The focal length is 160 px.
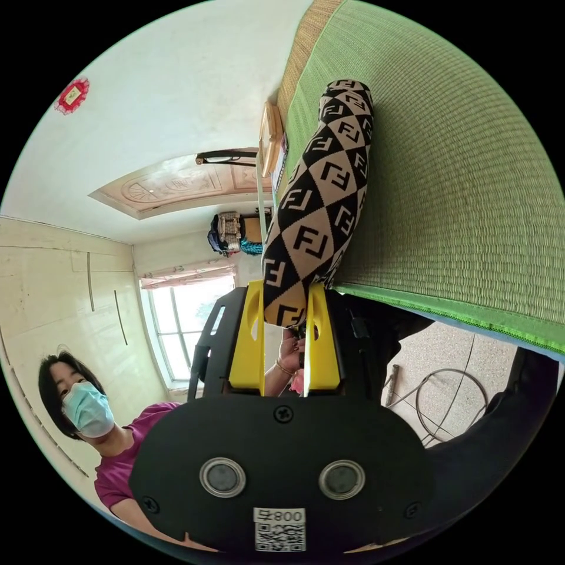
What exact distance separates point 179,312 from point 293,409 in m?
4.641

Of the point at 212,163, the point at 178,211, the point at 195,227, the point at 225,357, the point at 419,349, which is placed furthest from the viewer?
the point at 195,227

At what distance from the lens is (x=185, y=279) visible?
11.095 ft

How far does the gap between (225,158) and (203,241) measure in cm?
248.2

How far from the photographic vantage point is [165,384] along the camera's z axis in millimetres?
3463

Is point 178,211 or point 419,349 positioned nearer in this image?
point 419,349

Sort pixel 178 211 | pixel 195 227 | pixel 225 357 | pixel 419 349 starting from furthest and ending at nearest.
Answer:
pixel 195 227 → pixel 178 211 → pixel 419 349 → pixel 225 357

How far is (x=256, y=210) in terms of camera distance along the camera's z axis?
8.928 feet

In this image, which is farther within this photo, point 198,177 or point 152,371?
point 152,371

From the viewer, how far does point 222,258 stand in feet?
11.446

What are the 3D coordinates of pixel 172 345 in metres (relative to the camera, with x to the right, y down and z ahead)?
(-3.154, 1.601, 3.835)

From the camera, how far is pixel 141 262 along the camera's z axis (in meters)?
3.008

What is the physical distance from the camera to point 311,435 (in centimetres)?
3.9

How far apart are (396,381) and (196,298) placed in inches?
164.89

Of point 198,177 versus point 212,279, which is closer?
point 198,177

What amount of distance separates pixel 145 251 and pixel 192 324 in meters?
2.198

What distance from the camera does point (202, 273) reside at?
3459 millimetres

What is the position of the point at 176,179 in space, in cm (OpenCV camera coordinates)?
(-130.0, -128.9, 147.3)

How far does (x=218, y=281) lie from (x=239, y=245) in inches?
51.23

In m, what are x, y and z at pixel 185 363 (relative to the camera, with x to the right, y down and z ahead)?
(-2.895, 2.188, 3.995)

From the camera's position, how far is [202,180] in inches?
65.88

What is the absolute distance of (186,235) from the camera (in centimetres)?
321.9

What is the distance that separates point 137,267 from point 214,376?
4.610 m
